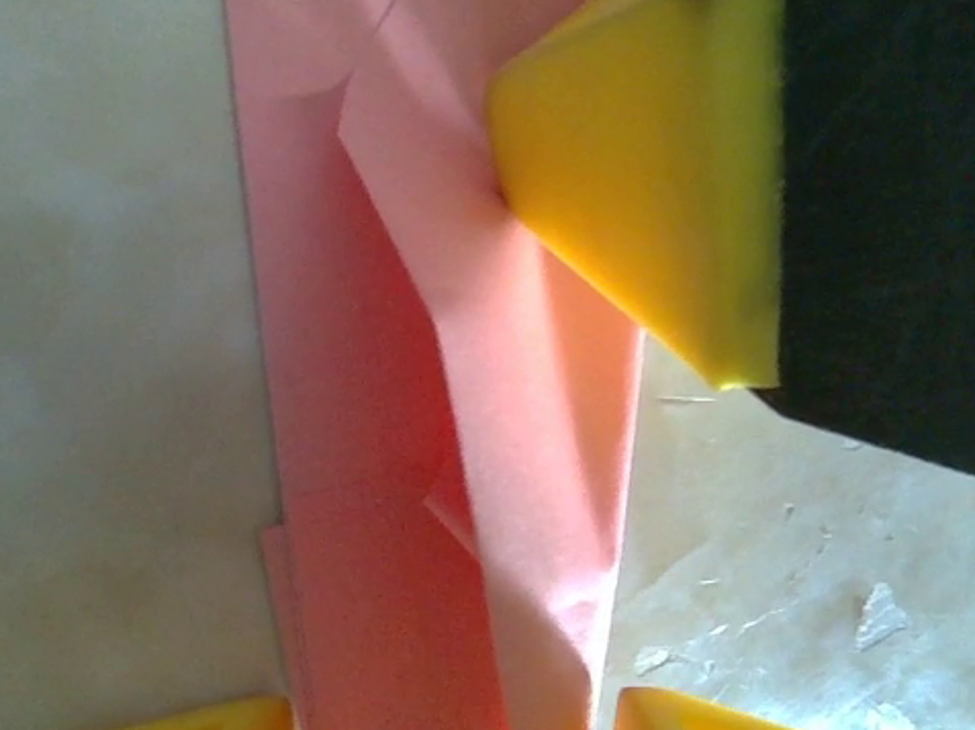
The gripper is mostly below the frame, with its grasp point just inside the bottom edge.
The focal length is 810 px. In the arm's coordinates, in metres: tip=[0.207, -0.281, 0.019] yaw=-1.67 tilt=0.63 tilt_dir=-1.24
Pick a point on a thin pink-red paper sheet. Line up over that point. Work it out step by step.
Thin pink-red paper sheet: at (397, 551)
Going straight down, the gripper lands at: (419, 700)
Offset right in the image: about -0.003 m
Offset up in the image: about 0.020 m
Image right, in the arm's axes = (cos(yaw), sin(yaw)) = (cos(-1.67), sin(-1.67)) = (-0.099, -0.995)
Image up, in the arm's axes = (-sin(yaw), cos(yaw)) = (0.995, -0.099)
Move = offset right * image right + offset up * image up = -0.003 * (-0.099, -0.995) + 0.020 * (0.995, -0.099) = (0.020, 0.001) m
New position = tip + move = (0.207, -0.281) + (0.020, 0.001) = (0.227, -0.280) m
Distance to move = sqrt(0.020^2 + 0.001^2) = 0.02002 m
Lined up before moving (within 0.02 m)? 0.02002 >= 0.02, so no
